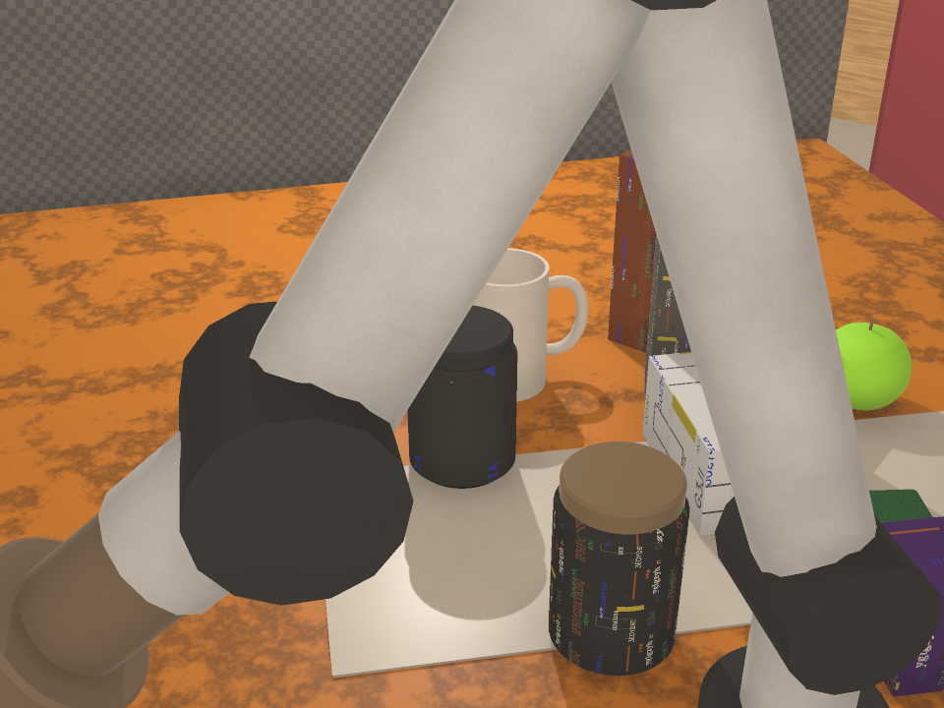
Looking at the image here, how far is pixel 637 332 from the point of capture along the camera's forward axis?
3.319 ft

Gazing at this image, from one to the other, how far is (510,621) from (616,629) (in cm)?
8.8

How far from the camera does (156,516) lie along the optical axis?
1.349 ft

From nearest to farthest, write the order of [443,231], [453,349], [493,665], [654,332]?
[443,231] → [493,665] → [453,349] → [654,332]

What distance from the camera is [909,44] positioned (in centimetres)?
143.5

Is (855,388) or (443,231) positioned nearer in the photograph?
(443,231)

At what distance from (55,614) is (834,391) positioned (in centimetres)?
32.4

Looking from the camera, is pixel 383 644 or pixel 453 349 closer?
pixel 383 644

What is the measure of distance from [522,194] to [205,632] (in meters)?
0.442

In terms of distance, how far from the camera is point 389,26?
50.67 inches

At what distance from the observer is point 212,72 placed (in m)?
1.266

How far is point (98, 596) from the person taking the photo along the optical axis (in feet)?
1.400

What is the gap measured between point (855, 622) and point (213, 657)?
37.9 centimetres

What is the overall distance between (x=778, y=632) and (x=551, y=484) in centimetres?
32.2

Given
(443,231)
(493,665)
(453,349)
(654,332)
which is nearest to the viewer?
(443,231)

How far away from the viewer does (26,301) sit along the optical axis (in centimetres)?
110.6

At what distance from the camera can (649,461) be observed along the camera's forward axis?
0.662 meters

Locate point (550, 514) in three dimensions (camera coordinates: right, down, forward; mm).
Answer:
(55, 114, 816)

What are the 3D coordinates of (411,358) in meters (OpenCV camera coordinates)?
(-0.021, 0.002, 0.396)

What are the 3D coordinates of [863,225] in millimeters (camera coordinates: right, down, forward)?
(426, -139, 1250)

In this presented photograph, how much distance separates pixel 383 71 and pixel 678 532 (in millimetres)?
822

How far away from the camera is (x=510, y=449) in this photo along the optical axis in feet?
2.772

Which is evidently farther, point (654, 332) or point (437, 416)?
point (654, 332)
